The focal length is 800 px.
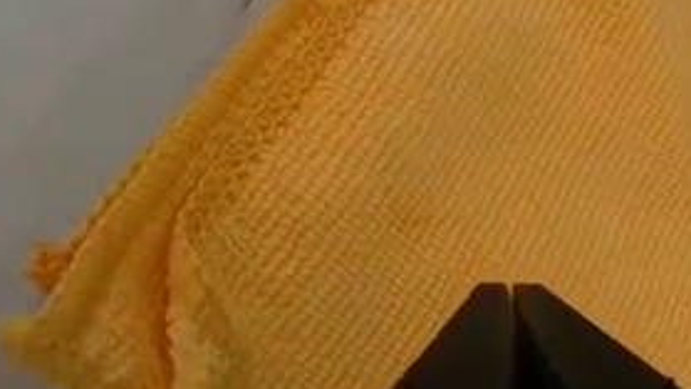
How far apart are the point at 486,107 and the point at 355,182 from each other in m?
0.034

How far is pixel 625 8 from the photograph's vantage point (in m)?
0.173

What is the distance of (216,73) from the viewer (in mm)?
145

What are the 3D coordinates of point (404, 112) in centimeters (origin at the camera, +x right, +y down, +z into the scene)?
(1.1, -1.5, 15.0)

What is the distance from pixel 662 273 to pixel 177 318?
100 mm

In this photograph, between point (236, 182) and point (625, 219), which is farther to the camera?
point (625, 219)

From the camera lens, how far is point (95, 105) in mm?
142

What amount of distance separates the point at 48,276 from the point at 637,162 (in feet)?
0.384

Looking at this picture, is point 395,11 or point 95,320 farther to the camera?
point 395,11

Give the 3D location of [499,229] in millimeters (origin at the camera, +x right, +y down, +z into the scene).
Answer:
(30, 7, 154)

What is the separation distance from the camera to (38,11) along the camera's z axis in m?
0.143

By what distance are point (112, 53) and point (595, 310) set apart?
0.103 m

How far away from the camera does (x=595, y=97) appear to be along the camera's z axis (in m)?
0.168

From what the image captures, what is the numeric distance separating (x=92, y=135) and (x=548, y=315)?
0.085 m

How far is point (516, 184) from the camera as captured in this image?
0.157 meters

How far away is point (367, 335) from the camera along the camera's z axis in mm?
140

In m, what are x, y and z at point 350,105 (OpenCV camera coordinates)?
(0.001, -0.016, 0.146)

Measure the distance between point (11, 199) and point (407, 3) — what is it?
78mm

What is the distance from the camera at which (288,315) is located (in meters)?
0.135

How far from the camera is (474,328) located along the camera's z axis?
3.51 inches
